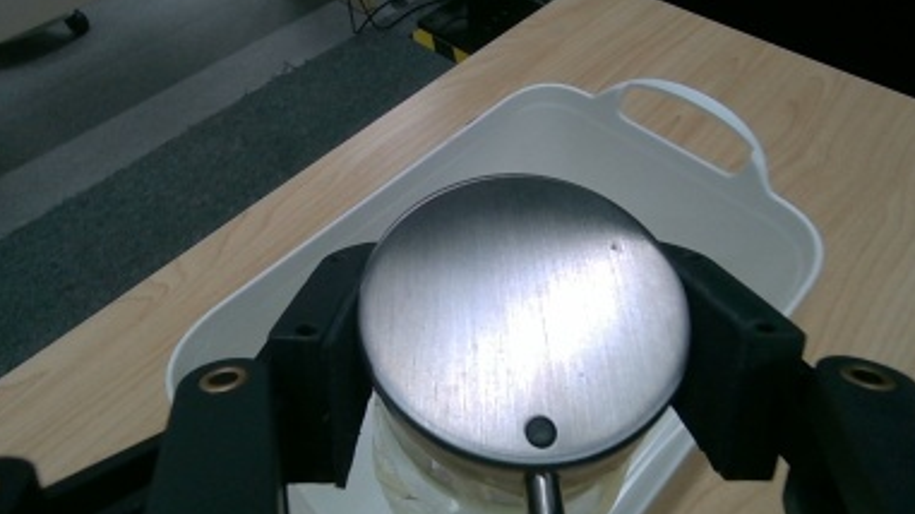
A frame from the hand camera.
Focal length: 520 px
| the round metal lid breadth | 4.8 cm. |
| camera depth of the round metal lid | 7.6 cm. |
